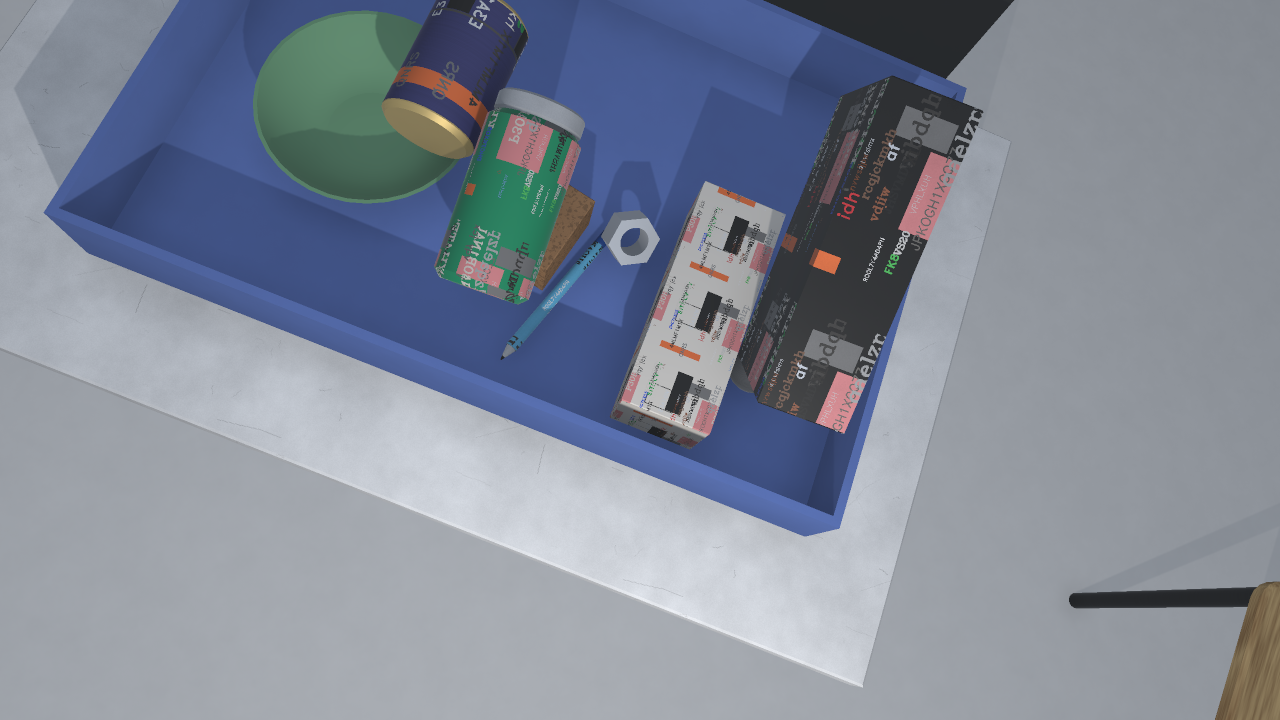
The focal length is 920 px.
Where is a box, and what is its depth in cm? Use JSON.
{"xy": [699, 317], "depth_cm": 69.8}
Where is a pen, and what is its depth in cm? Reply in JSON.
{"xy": [554, 296], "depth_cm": 74.2}
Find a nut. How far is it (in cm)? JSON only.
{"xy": [641, 244], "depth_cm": 76.0}
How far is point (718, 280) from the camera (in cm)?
70.9
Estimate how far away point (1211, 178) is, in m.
2.034
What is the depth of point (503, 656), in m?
1.527
